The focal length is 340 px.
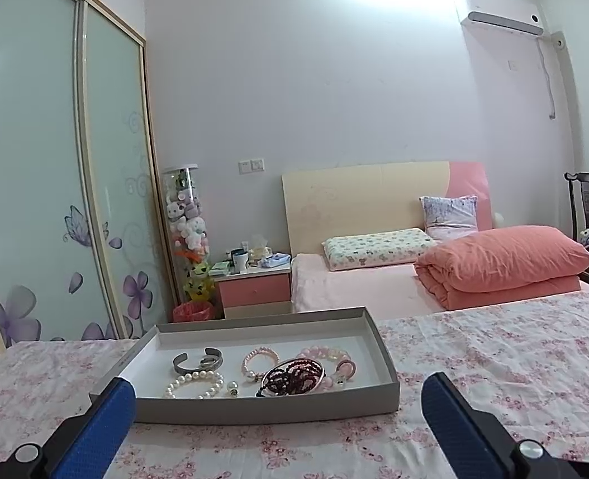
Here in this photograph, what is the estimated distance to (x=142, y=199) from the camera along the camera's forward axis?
6.870 feet

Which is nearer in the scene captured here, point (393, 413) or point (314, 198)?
point (393, 413)

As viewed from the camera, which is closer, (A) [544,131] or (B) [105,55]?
(B) [105,55]

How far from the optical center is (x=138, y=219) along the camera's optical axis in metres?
1.994

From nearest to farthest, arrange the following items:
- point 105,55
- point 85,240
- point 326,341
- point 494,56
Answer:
point 326,341 < point 85,240 < point 105,55 < point 494,56

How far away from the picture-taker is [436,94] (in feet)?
7.374

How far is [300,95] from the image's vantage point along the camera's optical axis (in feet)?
7.419

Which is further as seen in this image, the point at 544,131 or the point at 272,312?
the point at 544,131

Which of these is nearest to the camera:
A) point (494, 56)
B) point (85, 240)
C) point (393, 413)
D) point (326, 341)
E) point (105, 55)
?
point (393, 413)

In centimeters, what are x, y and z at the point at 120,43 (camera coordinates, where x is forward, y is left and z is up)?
(182.0, 112.2, 134.6)

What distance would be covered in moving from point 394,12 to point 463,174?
134.4 cm

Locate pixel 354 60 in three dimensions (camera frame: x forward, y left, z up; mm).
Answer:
(2221, -432, 1297)

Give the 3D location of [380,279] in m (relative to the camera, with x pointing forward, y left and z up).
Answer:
(1.676, -0.427, -0.191)

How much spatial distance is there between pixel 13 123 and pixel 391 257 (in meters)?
1.944

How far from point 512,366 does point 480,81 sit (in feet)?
8.707

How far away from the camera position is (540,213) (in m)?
2.374

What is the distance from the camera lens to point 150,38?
2.176 m

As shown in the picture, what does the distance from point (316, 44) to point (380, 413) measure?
248.2 cm

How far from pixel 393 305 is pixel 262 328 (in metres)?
0.976

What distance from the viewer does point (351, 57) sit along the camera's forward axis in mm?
2217

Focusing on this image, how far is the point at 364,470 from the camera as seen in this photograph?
222 millimetres

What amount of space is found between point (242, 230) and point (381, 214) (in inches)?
38.00

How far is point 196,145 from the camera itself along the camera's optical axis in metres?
2.307
